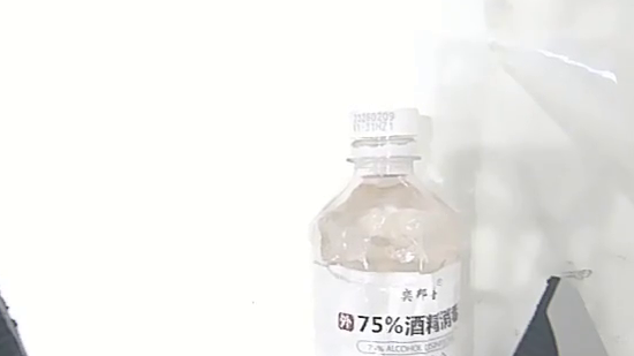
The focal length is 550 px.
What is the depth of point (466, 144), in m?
0.254
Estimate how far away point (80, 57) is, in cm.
29.7
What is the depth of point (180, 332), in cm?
32.0
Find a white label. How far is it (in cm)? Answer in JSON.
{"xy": [384, 328], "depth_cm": 22.1}
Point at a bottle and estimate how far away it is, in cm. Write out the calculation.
Pixel: (390, 244)
Edges: (314, 315), (459, 315)
Size in pixels = 459 - 314 = 145 px
True size ≈ 6.0 cm
Distance = focal length × true size / size in pixels = 550 × 6.0 / 145 = 22.8 cm
